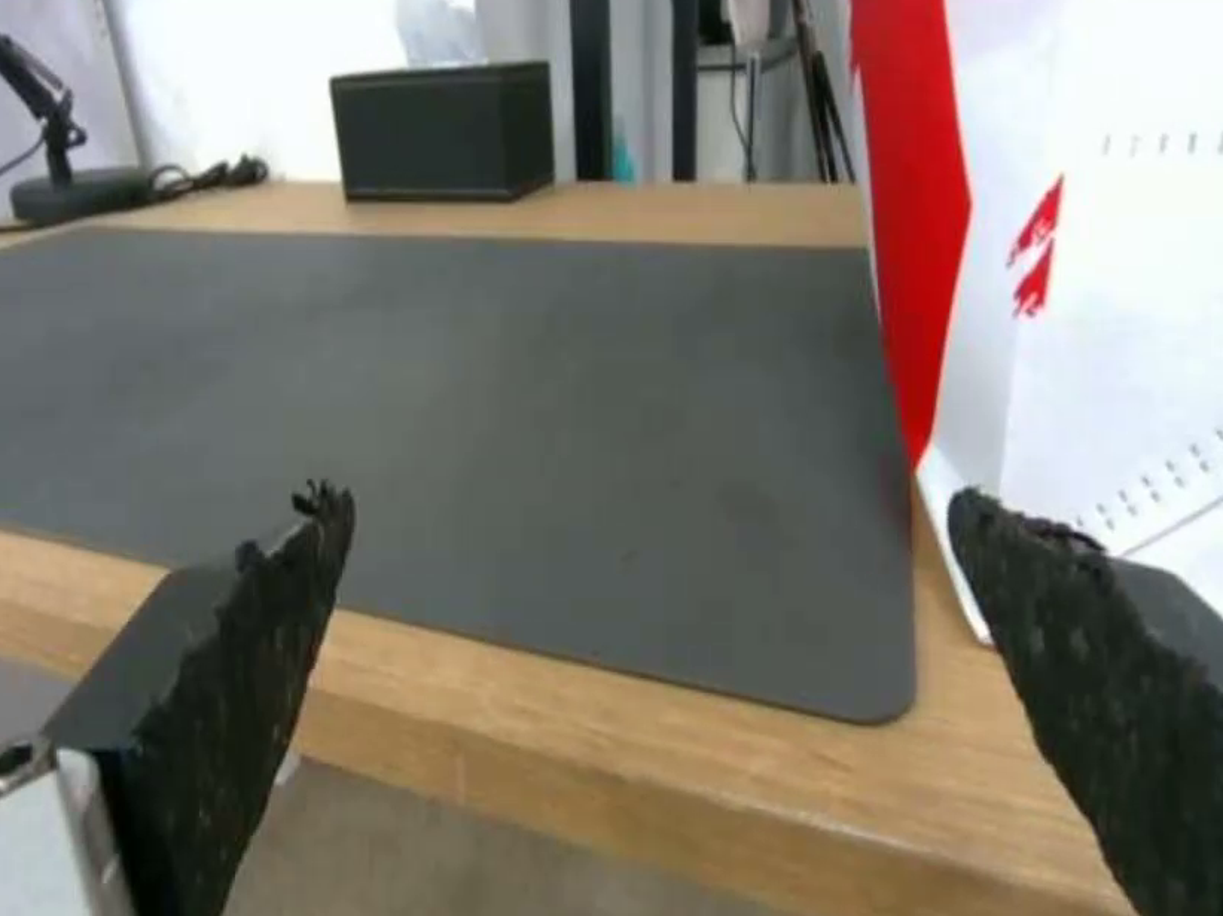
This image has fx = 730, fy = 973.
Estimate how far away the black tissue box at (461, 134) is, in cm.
78.9
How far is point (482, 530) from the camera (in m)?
0.250
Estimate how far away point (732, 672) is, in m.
0.190
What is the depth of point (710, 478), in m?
0.271
